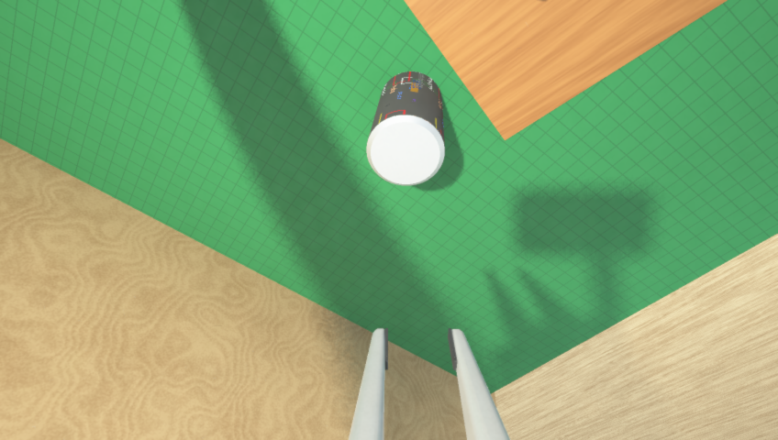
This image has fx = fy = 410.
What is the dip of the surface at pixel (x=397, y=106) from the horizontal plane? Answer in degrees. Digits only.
90
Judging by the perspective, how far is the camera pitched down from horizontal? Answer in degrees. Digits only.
53
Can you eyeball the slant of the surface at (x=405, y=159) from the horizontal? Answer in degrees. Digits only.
0
